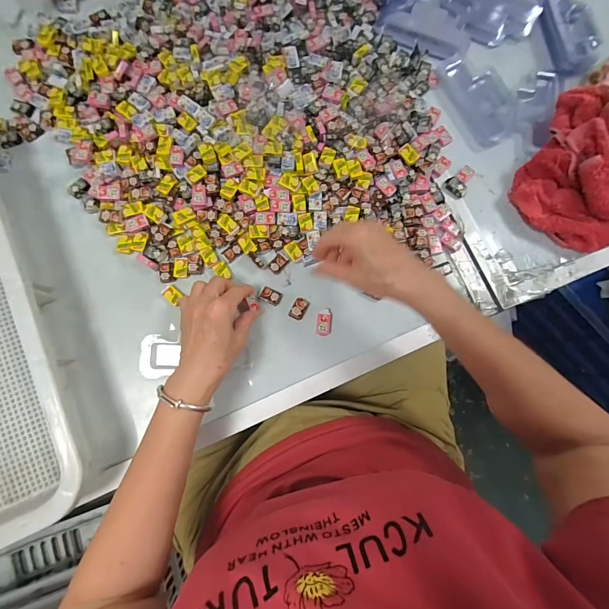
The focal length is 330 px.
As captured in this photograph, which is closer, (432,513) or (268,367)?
(432,513)

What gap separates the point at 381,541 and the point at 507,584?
0.229 ft

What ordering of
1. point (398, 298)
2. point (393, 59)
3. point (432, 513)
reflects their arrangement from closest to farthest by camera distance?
point (432, 513) < point (398, 298) < point (393, 59)

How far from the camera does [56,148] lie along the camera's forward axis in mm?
453

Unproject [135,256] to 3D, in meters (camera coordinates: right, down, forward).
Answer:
(-0.215, -0.061, 0.422)

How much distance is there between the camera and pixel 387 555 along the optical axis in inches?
8.17

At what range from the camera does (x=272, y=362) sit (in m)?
0.43

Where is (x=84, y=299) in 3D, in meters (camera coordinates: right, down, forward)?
(-0.284, -0.006, 0.428)

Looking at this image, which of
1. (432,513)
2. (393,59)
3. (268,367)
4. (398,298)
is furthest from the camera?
(393,59)

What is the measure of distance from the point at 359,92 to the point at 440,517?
0.50 meters

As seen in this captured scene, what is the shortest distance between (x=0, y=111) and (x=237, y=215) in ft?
1.19

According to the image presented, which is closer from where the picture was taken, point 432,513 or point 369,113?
point 432,513

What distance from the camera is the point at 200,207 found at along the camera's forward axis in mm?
432

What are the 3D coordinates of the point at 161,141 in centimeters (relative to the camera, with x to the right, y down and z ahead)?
(-18.8, -21.5, 43.7)

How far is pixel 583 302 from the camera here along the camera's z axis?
68.8cm

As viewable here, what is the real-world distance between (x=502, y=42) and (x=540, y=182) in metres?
0.24

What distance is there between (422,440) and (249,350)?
239 millimetres

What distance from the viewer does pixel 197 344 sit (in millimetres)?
340

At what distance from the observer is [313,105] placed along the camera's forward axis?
1.492ft

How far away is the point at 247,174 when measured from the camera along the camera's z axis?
433 millimetres

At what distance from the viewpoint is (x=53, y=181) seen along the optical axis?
17.66 inches

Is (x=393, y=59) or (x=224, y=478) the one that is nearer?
(x=224, y=478)

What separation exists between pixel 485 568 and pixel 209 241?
0.40 m
